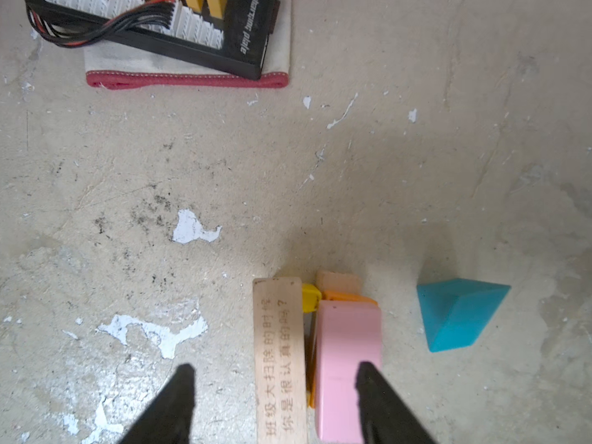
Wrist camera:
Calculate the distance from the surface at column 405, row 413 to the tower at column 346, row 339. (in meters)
Roughly 0.066 m.
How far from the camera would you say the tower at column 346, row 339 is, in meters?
Roughly 0.138 m.
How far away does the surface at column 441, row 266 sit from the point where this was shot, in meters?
Roughly 0.192 m.
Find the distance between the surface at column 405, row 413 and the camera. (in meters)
Roughly 0.073 m.
